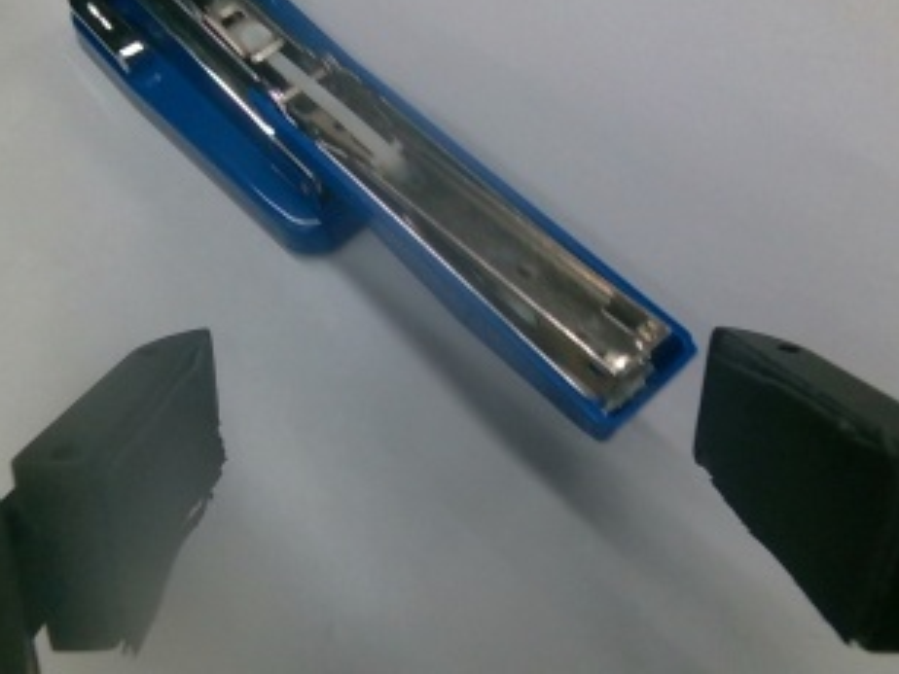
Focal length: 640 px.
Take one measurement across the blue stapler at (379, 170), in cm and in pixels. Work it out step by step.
True size ≈ 4.3 cm
Edges: (312, 253), (422, 120)
Size in pixels = √((422 − 312)² + (253 − 120)²) = 173 px
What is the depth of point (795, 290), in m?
0.150
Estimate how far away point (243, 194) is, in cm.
16.6
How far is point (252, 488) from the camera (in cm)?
14.1
